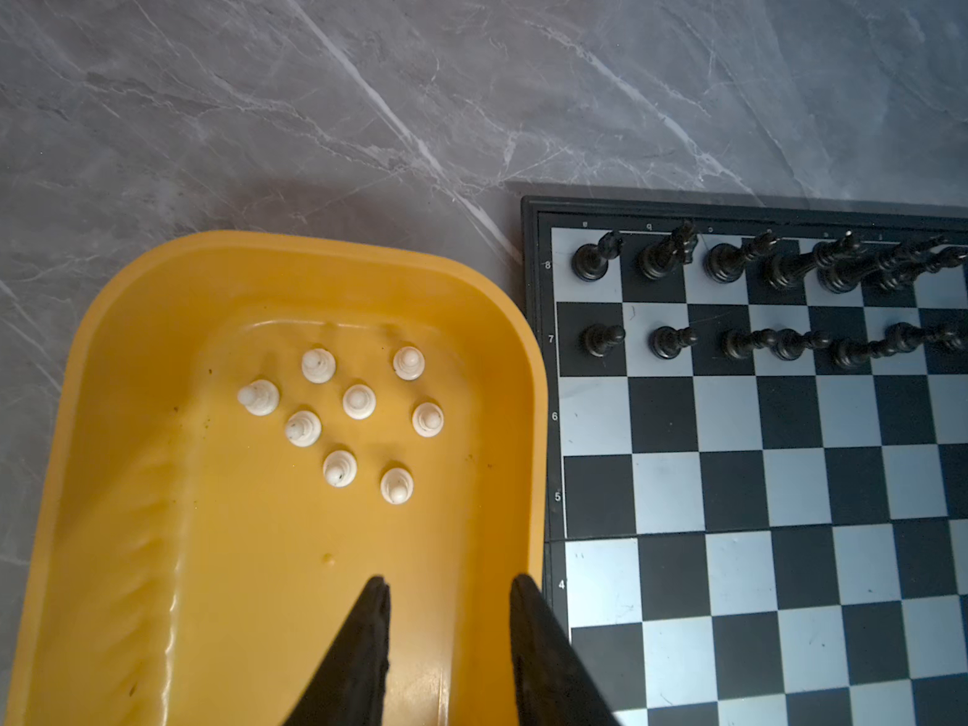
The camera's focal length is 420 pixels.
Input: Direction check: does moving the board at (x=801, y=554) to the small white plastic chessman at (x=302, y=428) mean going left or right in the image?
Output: left
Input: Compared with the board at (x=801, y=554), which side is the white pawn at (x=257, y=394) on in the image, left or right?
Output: left
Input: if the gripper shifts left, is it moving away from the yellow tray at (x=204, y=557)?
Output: No
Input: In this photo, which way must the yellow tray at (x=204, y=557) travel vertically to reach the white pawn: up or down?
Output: up
